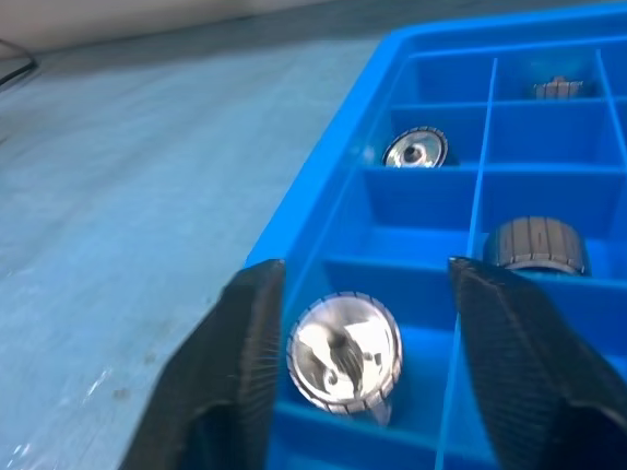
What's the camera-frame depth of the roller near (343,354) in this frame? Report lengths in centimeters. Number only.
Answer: 13.5
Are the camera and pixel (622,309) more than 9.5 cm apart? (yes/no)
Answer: Yes.
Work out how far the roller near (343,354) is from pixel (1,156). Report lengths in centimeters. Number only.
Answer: 48.7
